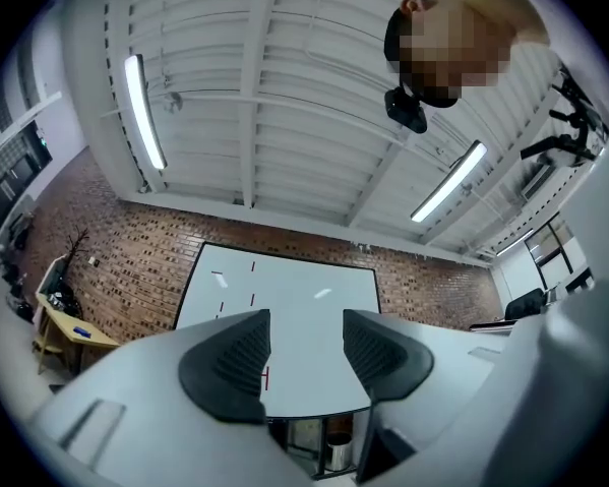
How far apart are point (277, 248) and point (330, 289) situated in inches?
40.19

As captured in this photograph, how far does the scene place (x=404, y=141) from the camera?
1157mm

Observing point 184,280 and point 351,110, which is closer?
point 351,110

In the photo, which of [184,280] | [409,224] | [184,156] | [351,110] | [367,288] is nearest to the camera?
[367,288]

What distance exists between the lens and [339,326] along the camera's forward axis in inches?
32.03

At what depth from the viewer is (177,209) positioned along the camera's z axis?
5.683 feet

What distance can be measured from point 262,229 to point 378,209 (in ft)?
5.610

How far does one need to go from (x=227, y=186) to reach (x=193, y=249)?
992mm

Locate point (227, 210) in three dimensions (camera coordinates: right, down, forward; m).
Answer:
(-1.044, -0.434, 1.920)

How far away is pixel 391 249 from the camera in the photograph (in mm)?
2219

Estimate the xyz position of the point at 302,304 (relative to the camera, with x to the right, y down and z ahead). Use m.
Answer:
(-0.012, 0.347, 0.839)

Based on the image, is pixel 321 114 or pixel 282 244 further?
pixel 282 244

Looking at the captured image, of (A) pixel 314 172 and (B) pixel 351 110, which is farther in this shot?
(A) pixel 314 172

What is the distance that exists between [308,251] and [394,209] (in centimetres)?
150.6

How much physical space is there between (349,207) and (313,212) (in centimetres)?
55.0

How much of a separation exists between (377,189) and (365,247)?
0.835m

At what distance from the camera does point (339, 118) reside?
1027 mm

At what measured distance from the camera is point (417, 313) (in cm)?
169.6

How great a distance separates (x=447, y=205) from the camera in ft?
6.357

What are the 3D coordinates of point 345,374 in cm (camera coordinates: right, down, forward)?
(21.4, 71.2, 67.1)

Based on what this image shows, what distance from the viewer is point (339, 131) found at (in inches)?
51.87

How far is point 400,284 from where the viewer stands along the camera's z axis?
6.232 feet

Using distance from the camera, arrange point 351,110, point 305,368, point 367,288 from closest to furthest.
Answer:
point 305,368, point 367,288, point 351,110
